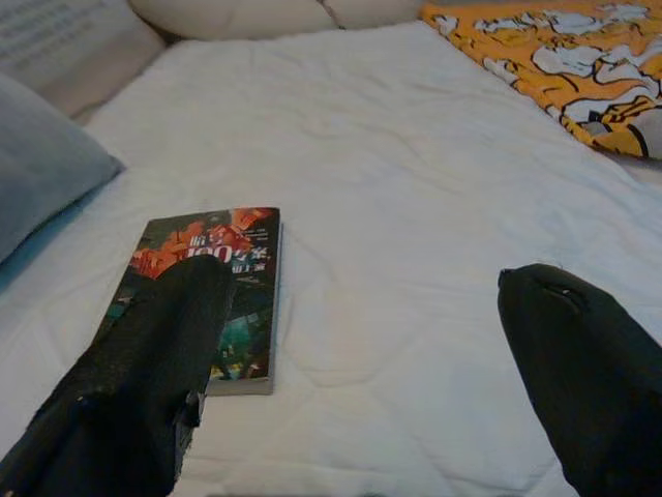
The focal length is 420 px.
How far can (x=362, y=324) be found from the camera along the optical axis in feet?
1.151

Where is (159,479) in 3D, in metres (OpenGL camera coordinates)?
(-0.029, -0.036, -0.066)

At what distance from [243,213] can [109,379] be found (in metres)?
0.395

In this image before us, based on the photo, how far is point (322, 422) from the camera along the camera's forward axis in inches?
11.59

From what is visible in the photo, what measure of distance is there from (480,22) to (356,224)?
85.8 centimetres

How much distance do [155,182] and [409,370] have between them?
0.404 metres

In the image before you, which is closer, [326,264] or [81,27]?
[326,264]

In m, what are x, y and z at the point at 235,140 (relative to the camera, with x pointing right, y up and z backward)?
(-0.157, 0.165, -0.628)

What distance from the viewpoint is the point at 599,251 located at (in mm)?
403

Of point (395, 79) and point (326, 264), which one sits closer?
point (326, 264)

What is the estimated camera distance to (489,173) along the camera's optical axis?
1.705ft

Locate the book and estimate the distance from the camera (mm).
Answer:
(249, 308), 350 mm

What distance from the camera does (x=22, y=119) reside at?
43.5 centimetres

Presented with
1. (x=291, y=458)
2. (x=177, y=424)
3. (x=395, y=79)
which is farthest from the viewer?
(x=395, y=79)

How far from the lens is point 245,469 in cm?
28.0

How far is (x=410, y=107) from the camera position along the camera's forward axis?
0.691 meters

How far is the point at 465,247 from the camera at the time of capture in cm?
41.7
